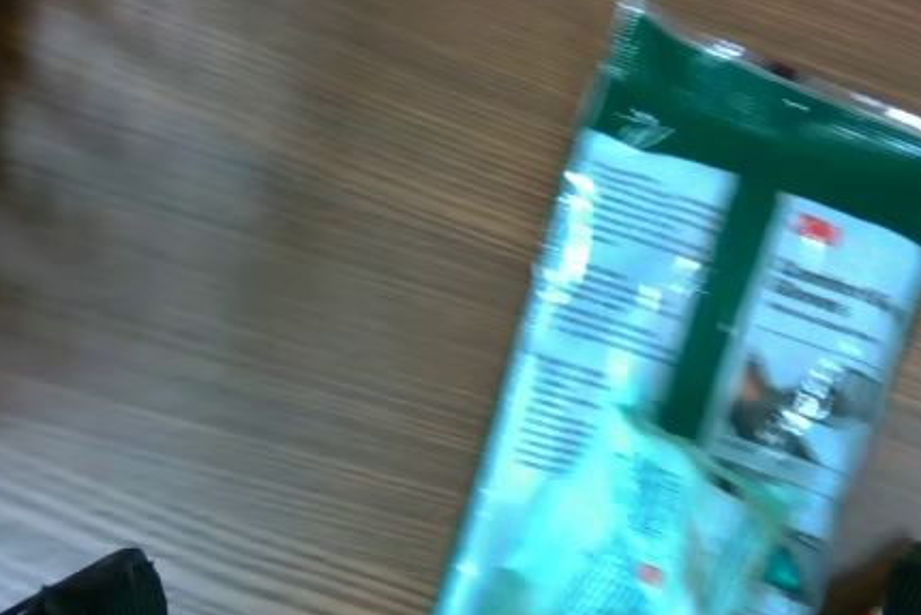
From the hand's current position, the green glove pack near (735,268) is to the right.
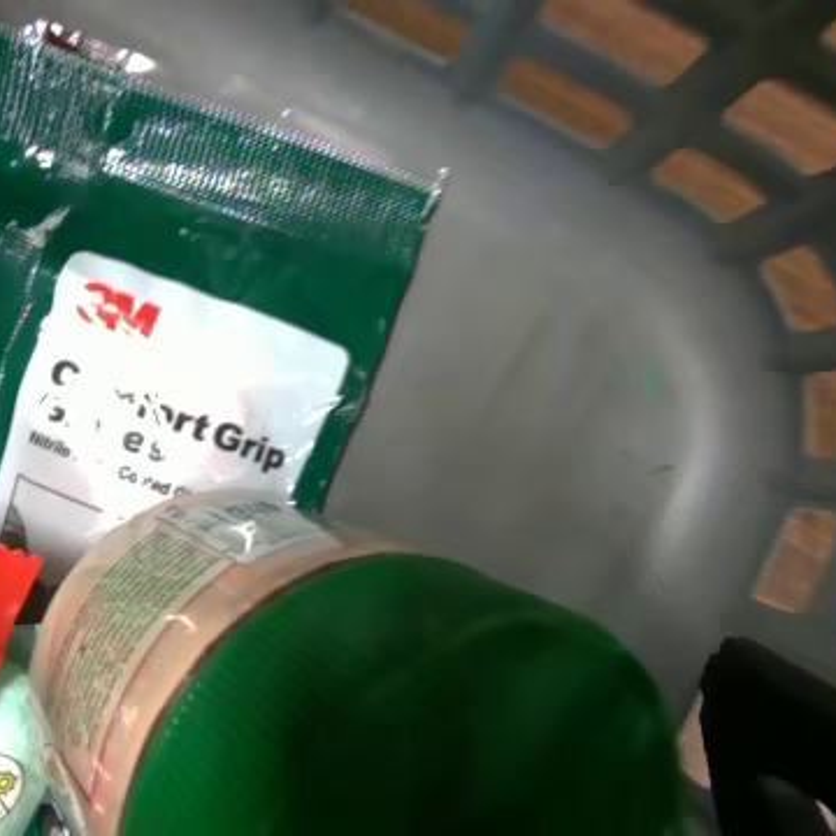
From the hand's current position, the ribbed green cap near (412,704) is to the right.
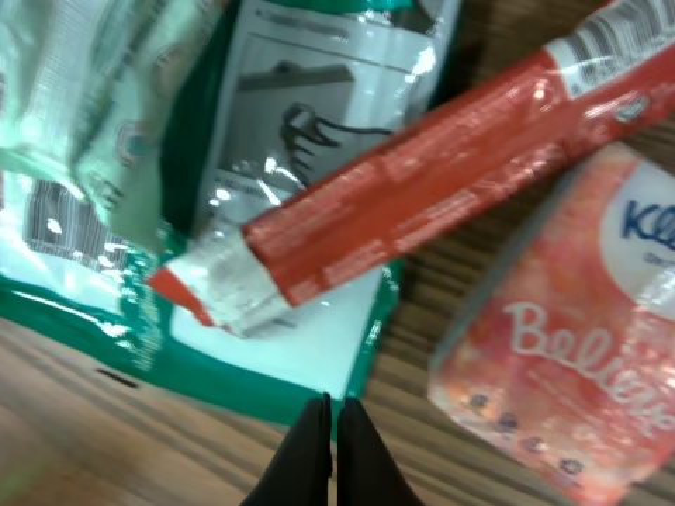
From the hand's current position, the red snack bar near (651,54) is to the right.
